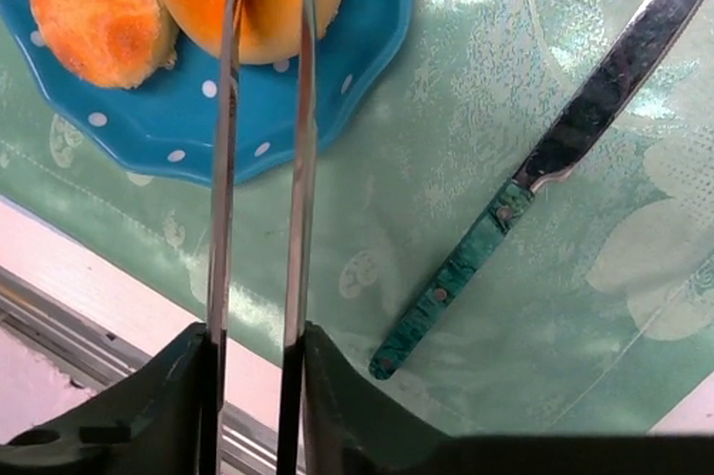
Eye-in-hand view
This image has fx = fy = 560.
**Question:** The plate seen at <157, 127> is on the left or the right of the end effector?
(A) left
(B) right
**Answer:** (A)

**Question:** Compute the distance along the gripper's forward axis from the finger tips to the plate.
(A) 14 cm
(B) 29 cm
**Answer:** (A)

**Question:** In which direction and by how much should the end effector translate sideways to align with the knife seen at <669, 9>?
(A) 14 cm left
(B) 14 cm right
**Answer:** (B)

